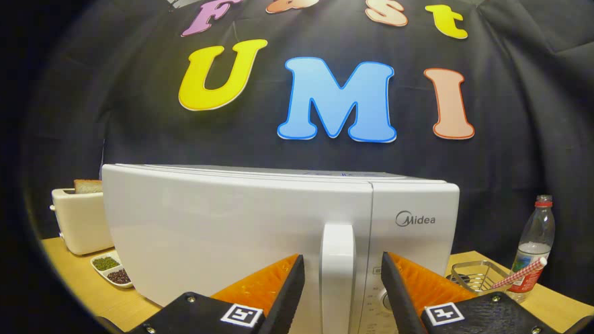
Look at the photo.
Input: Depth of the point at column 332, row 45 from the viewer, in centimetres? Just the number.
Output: 62.5
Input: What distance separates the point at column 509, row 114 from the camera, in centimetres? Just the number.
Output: 47.5
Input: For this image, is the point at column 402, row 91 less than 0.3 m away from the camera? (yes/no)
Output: No
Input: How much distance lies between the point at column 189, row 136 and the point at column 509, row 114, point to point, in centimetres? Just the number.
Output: 109.8
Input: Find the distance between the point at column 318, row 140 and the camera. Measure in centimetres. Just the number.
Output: 58.7
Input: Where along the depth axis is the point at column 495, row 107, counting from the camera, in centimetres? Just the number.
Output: 49.8
